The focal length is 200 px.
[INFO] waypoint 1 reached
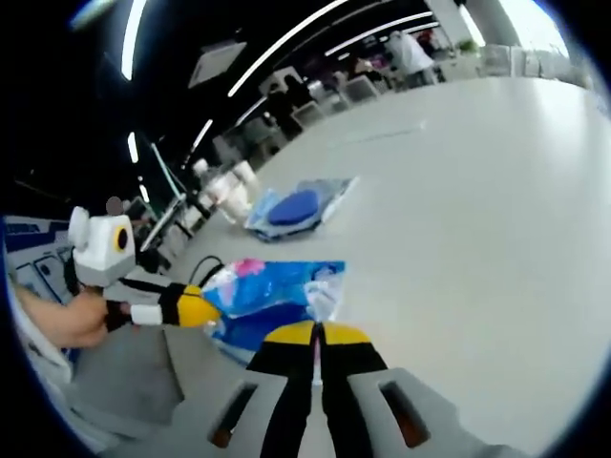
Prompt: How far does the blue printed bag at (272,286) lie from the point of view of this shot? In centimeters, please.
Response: 18.1 cm.

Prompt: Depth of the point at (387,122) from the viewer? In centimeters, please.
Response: 45.2 cm.

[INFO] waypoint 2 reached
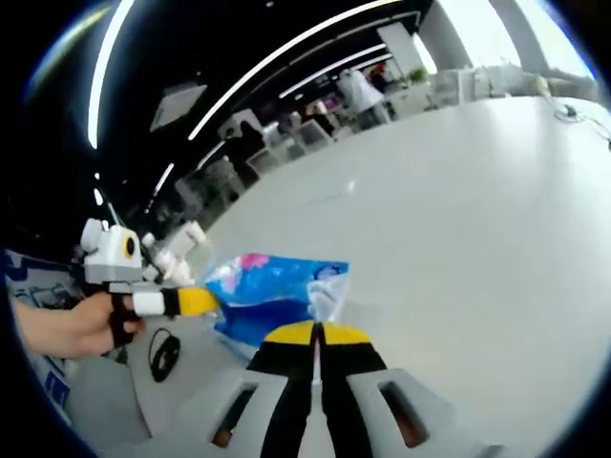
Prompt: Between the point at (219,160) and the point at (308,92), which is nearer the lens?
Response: The point at (308,92).

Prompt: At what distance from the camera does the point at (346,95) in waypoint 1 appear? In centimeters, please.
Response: 214.2 cm.

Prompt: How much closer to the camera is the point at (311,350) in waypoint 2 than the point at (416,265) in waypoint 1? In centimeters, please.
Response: 7.1 cm.

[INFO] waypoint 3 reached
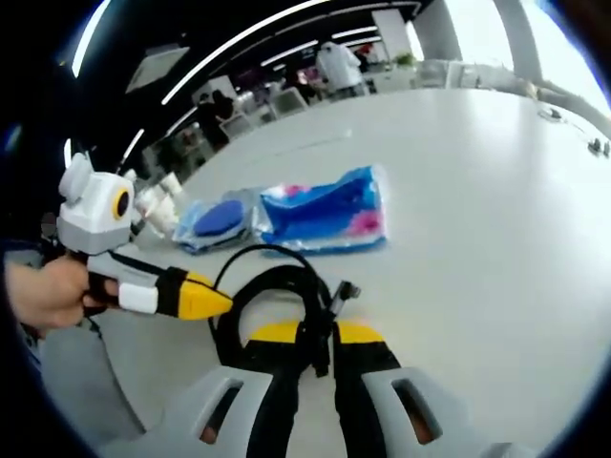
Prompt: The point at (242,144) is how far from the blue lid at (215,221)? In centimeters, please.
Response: 65.9 cm.

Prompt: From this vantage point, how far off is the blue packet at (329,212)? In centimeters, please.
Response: 20.2 cm.

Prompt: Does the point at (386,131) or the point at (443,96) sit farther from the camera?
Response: The point at (443,96).

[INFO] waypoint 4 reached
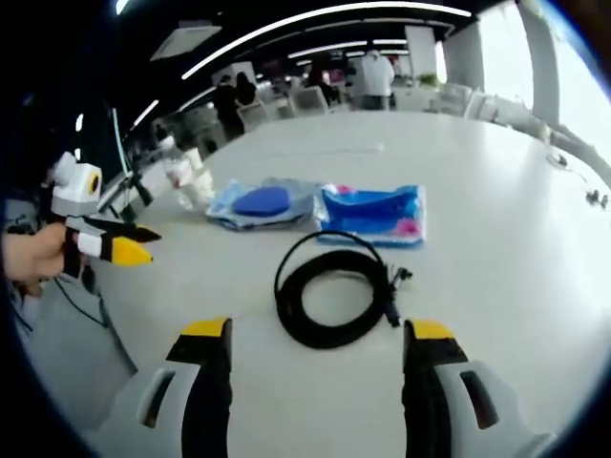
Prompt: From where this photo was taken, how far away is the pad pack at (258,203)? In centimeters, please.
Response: 32.5 cm.

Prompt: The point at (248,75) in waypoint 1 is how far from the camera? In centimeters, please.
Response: 338.1 cm.

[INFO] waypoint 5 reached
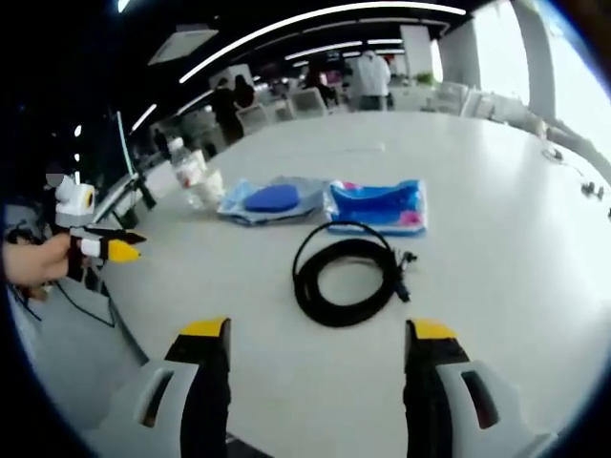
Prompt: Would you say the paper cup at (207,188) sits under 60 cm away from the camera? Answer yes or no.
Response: Yes.

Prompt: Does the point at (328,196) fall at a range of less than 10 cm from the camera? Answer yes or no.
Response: No.

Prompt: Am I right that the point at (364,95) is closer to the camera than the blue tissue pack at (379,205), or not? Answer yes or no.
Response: No.

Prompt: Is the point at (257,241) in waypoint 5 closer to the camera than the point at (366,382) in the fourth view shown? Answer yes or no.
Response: No.

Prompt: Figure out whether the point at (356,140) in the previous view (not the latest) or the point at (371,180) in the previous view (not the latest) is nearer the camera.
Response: The point at (371,180) in the previous view (not the latest).

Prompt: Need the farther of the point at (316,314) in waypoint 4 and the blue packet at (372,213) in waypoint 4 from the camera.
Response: The blue packet at (372,213) in waypoint 4.

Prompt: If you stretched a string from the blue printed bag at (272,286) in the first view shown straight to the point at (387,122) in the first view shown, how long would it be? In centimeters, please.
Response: 49.2 cm.

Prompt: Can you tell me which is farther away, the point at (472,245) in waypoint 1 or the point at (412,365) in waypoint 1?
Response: The point at (472,245) in waypoint 1.

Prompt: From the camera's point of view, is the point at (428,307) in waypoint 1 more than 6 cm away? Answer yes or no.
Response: Yes.

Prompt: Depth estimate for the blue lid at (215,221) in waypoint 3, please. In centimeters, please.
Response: 28.9 cm.

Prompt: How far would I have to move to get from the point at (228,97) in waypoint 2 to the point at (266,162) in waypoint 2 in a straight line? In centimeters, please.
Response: 236.5 cm.

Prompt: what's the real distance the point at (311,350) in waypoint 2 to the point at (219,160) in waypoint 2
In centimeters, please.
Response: 500.4 cm.

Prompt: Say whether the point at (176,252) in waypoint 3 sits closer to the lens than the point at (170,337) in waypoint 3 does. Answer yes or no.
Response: No.

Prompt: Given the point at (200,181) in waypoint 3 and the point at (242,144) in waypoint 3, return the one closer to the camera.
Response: The point at (200,181) in waypoint 3.

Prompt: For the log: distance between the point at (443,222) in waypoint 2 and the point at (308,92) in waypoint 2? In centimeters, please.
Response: 339.4 cm.

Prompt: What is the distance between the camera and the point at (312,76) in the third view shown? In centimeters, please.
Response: 250.3 cm.

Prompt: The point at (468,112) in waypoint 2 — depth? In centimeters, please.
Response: 44.8 cm.

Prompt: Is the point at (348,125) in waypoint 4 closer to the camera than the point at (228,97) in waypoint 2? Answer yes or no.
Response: Yes.

